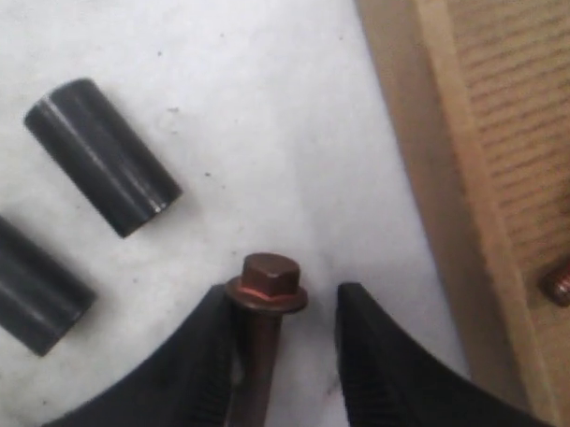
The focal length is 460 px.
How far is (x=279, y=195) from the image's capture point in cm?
12.0

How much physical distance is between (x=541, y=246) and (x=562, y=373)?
3.9 centimetres

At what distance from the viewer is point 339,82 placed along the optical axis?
0.12 metres

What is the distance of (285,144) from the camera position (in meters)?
0.12

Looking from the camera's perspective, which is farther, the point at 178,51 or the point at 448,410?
the point at 178,51

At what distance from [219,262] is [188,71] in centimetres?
4.9

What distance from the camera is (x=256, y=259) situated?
115mm

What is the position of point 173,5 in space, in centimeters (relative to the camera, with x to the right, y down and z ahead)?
(-2.7, -5.0, 10.9)

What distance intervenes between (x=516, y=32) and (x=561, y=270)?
63mm

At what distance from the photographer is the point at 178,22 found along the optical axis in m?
0.11

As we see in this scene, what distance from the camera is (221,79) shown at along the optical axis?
0.11 metres

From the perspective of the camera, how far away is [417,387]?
0.243ft

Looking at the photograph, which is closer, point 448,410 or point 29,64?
point 448,410

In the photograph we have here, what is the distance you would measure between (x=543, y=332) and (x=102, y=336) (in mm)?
120

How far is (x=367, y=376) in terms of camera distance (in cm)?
9.1

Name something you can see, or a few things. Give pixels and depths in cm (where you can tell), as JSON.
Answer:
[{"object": "white table", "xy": [270, 98], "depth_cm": 11.6}, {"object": "cardboard box", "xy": [428, 173]}, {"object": "rusty bolt", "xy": [270, 283], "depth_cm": 10.8}]

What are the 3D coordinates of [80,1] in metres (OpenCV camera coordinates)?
(-0.048, -0.050, 0.107)

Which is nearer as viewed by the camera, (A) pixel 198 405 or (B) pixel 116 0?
(A) pixel 198 405
